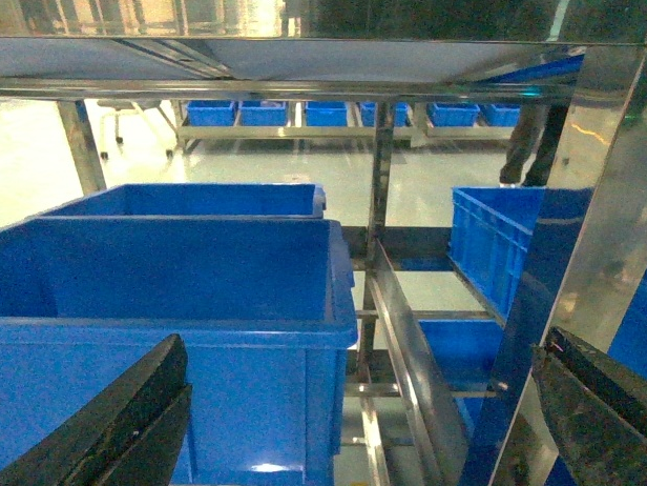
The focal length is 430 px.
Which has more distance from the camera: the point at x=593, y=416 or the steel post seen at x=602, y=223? Between the steel post seen at x=602, y=223 and the point at x=593, y=416, the more distant from the lens is the steel post seen at x=602, y=223.
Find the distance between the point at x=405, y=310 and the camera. The distance from the camera to the point at x=405, y=310 is 64.4 cm.
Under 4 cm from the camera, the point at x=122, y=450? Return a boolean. false
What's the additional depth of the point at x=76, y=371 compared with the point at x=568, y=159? The additional distance from the camera to the point at x=76, y=371, beyond the point at x=568, y=159, is 15.0 cm.
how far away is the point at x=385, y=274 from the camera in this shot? By my estimate, the point at x=385, y=274 is 83.4 cm from the camera.
